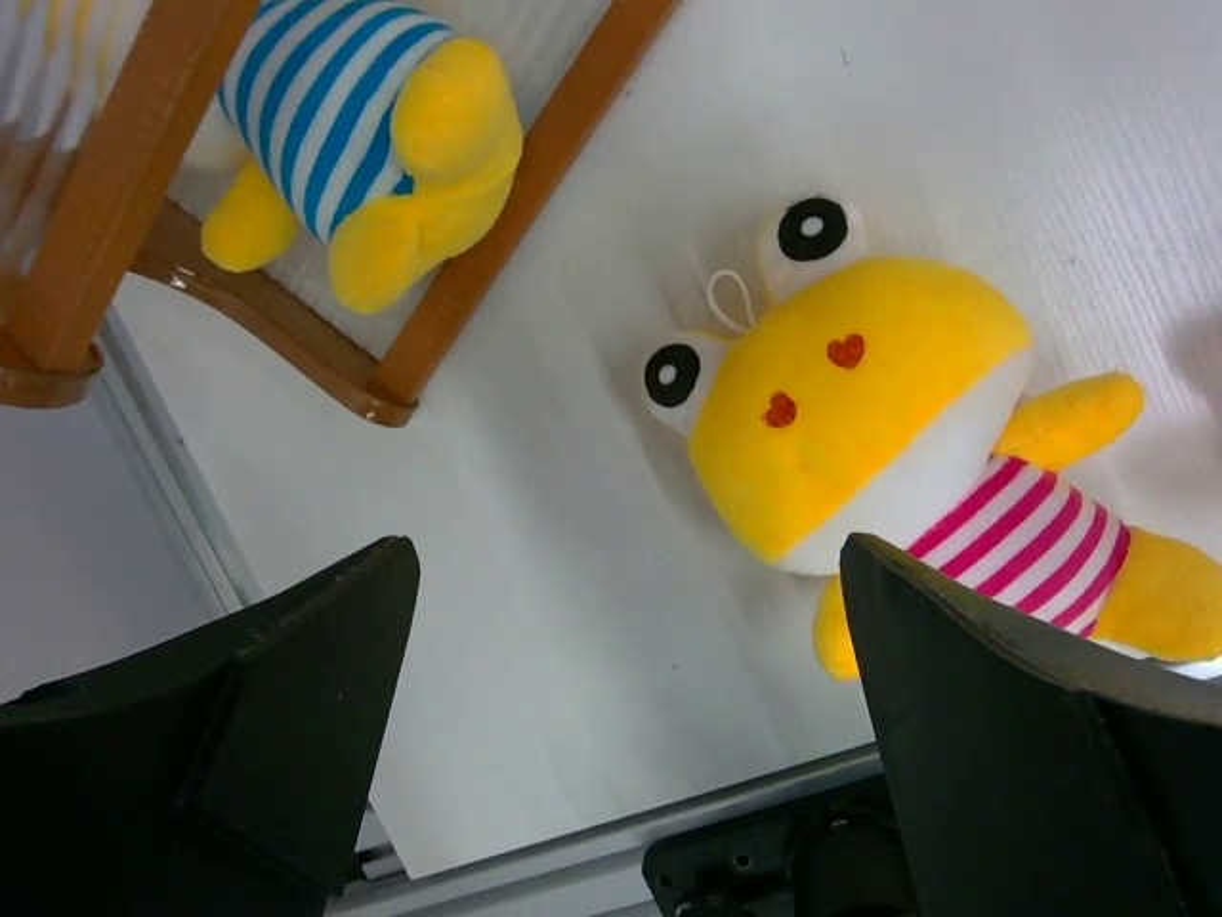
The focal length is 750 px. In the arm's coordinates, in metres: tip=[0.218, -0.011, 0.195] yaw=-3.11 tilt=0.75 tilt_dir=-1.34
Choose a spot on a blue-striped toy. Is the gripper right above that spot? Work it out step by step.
Blue-striped toy: pixel (375, 115)
Going straight down, the gripper lands at: (695, 465)
Gap right in the image ≈ -0.093 m
Gap up in the image ≈ 0.114 m
Image right, in the arm's axes = (cos(yaw), sin(yaw)) = (cos(-3.11), sin(-3.11)) = (-1.000, -0.032)
Image up, in the arm's axes = (-sin(yaw), cos(yaw)) = (0.032, -1.000)
Move = gap right · image right + gap up · image up = -0.093 · (-1.000, -0.032) + 0.114 · (0.032, -1.000) = (0.097, -0.111) m
Goal = tip + move = (0.218, -0.011) + (0.097, -0.111) = (0.315, -0.122) m
Length of the move = √(0.097² + (-0.111)²) = 0.147 m
Lined up (within 0.02 m)? 0.147 ≥ 0.02, so no
